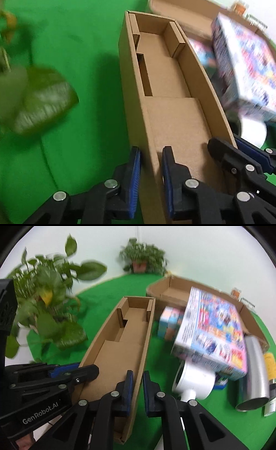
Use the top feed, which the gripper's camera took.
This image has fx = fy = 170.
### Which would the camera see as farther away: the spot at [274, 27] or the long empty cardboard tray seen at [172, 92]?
the spot at [274, 27]

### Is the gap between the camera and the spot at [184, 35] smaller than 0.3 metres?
yes

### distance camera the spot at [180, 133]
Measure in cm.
roughly 15.1 centimetres

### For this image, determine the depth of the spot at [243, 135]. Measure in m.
roughly 0.184 metres

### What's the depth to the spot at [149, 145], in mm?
roughly 106 millimetres

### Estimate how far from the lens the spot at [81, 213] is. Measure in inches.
roughly 2.5 inches

